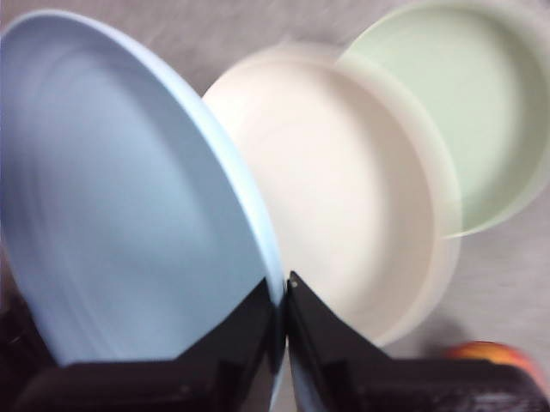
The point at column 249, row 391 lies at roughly 3.2 inches from the camera.
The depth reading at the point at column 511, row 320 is 16.6 inches.
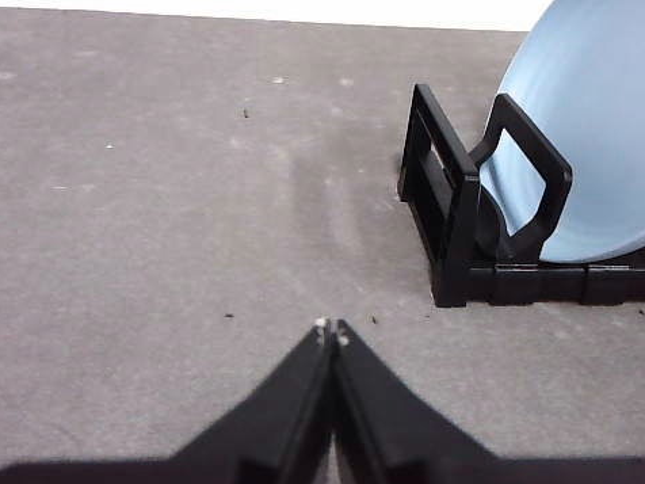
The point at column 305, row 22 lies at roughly 28.9 inches from the camera.
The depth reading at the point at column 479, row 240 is 12.9 inches.
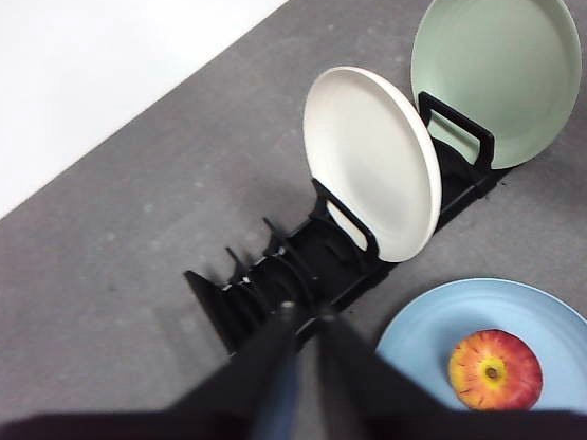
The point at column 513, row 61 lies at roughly 19.1 inches from the camera.
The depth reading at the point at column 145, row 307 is 23.9 inches.
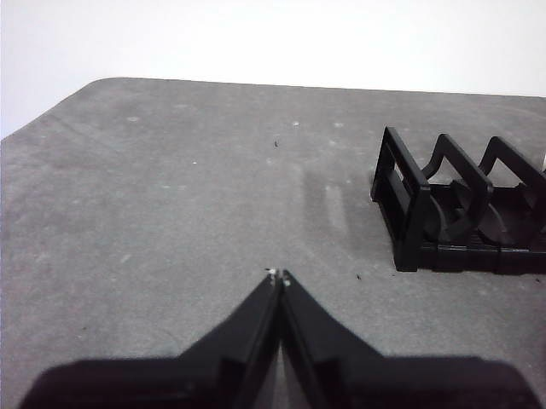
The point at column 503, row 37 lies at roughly 28.3 inches from the camera.
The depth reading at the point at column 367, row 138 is 21.6 inches.
